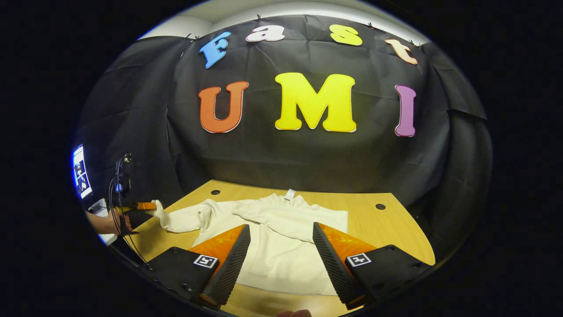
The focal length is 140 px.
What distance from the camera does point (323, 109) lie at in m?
0.568

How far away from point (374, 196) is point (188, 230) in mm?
893

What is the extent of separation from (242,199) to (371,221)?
0.615m

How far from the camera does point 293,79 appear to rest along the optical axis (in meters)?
0.555

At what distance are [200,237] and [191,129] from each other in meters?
0.655

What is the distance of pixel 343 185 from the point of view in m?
0.676

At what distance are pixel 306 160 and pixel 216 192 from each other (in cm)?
54.5

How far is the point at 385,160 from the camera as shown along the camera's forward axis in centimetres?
57.4

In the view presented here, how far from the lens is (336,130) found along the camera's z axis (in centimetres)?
58.4

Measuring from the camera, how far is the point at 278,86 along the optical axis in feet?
1.897

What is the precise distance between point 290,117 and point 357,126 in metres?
0.312

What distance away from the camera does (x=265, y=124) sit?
2.122ft

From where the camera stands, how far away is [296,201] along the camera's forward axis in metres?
0.612

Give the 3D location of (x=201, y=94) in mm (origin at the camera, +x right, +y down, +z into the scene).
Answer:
(-465, -438, 622)

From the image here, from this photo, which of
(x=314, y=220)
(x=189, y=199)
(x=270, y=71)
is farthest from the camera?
(x=189, y=199)

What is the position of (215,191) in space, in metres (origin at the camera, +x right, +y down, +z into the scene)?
(-0.388, 0.196, 0.742)

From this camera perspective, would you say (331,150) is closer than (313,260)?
No

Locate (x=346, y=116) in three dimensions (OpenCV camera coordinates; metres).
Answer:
(0.290, -0.230, 0.554)

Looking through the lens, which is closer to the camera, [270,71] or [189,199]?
[270,71]

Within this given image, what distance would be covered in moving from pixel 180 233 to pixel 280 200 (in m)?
0.486

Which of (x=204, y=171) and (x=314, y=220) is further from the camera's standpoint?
(x=204, y=171)

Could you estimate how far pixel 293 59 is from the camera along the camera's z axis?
20.59 inches

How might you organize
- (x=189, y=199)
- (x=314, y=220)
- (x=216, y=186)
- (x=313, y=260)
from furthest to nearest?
1. (x=216, y=186)
2. (x=189, y=199)
3. (x=314, y=220)
4. (x=313, y=260)
